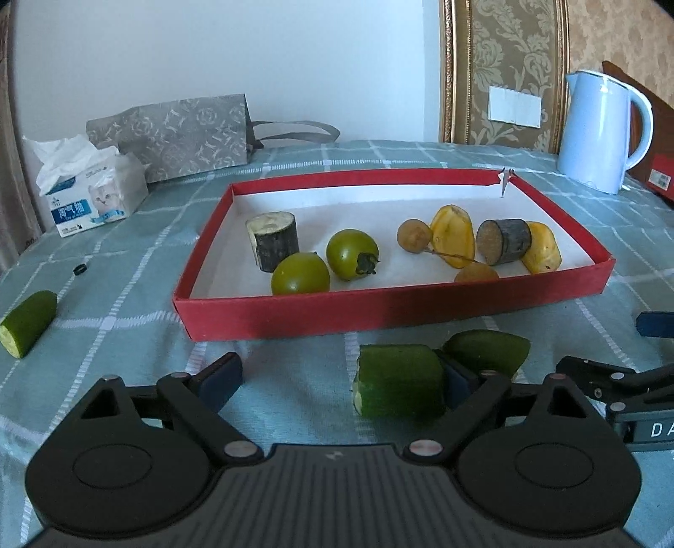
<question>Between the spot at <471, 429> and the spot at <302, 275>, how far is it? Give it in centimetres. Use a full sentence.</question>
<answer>Taking depth into account, the spot at <302, 275> and the spot at <471, 429> are 12.6 centimetres apart.</answer>
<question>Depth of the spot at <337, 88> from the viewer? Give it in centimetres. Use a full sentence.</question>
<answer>The spot at <337, 88> has a depth from the camera of 66.4 centimetres.</answer>
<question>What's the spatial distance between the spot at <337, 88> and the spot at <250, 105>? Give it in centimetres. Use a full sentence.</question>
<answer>The spot at <337, 88> and the spot at <250, 105> are 21.4 centimetres apart.</answer>
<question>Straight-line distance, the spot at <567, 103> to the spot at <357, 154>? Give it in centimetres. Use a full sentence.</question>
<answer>A string stretched from the spot at <567, 103> to the spot at <357, 154> would measure 67.8 centimetres.</answer>
